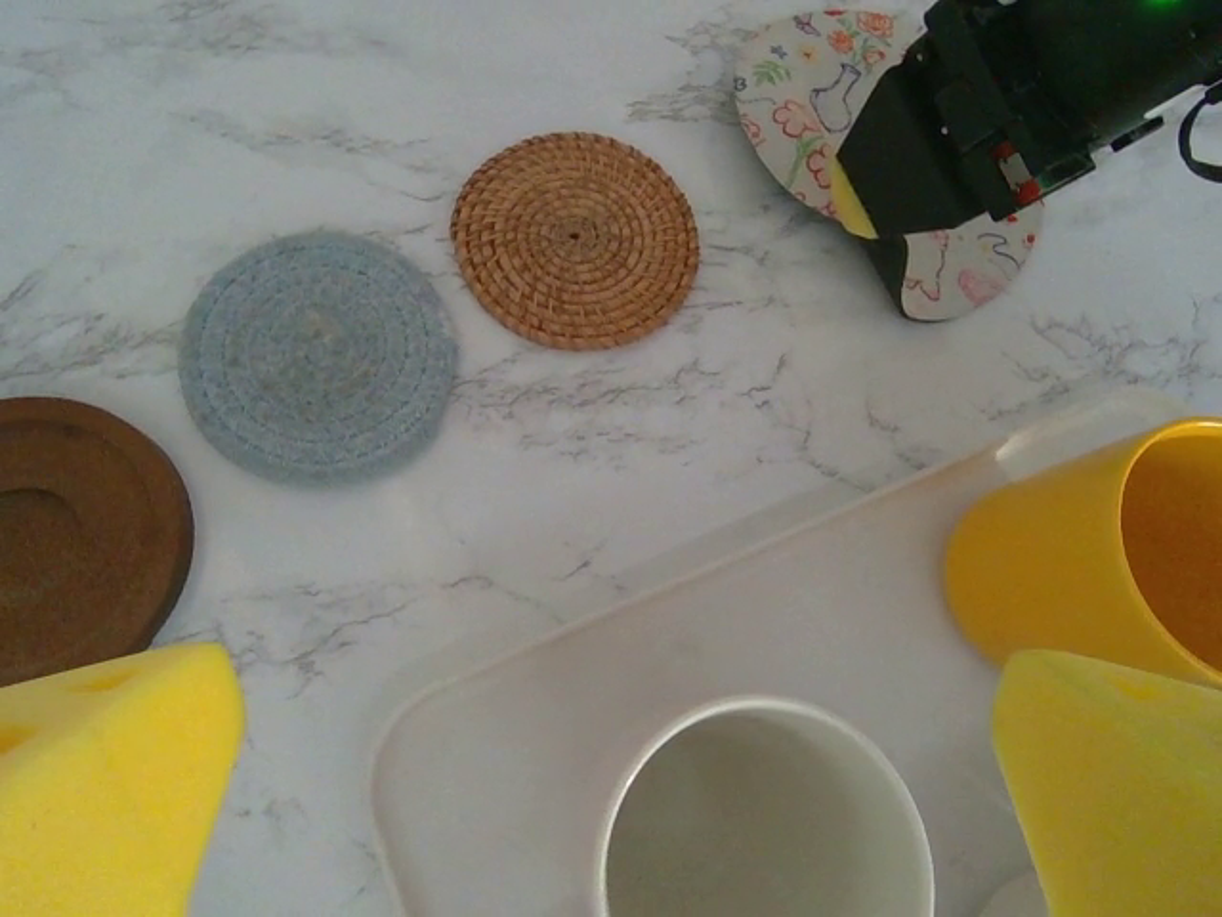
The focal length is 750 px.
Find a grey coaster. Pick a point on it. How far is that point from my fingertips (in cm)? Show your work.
Where the fingertips would meet: at (615, 688), depth ≈ 9.5 cm
Grey coaster: at (317, 356), depth ≈ 29.3 cm
Ahead = object depth − fingertip depth = 29.3 − 9.5 = 19.8 cm
Right of the fingertips ≈ -11.5 cm
Down from the fingertips ≈ -6.9 cm
Total distance = √(ahead² + right² + down²) = √(19.8² + (-11.5)² + (-6.9)²) = 23.9 cm
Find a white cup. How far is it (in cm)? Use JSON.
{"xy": [764, 824], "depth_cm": 24.6}
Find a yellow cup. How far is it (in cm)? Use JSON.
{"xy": [1091, 554], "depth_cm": 22.0}
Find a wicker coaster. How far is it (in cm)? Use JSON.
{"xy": [571, 241], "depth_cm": 32.5}
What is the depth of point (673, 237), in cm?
33.3
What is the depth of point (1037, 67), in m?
0.22
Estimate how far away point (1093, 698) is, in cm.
7.8
